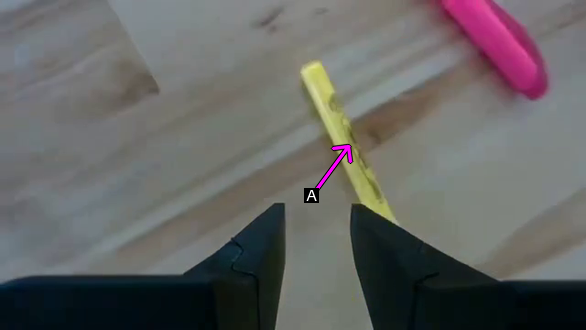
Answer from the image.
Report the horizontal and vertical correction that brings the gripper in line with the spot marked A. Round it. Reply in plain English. Jog 1 cm to the right and 2 cm up.
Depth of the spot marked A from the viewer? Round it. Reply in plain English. Roughly 13 cm from the viewpoint.
